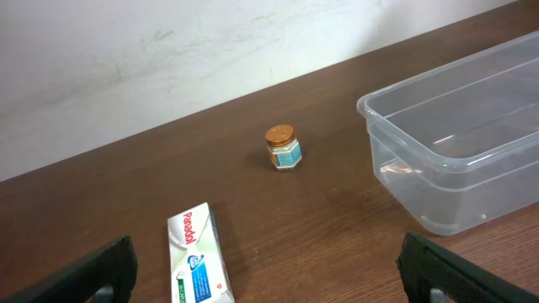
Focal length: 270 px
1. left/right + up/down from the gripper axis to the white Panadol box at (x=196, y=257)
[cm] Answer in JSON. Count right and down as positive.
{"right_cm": -7.2, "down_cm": 13.8}
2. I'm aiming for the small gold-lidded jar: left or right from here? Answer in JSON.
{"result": "right"}
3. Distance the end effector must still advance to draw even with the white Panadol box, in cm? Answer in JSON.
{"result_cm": 12.3}
